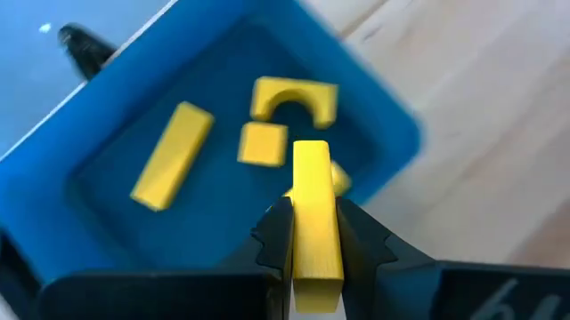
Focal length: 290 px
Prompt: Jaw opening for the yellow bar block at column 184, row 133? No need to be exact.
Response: 3 centimetres

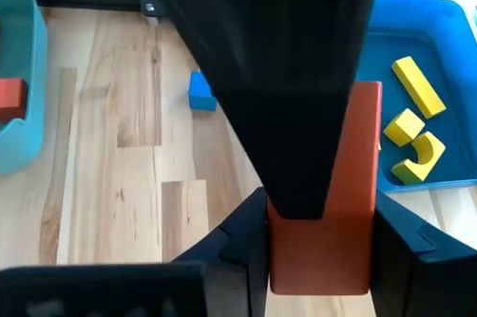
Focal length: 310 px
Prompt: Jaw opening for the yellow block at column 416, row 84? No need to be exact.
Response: 3 centimetres

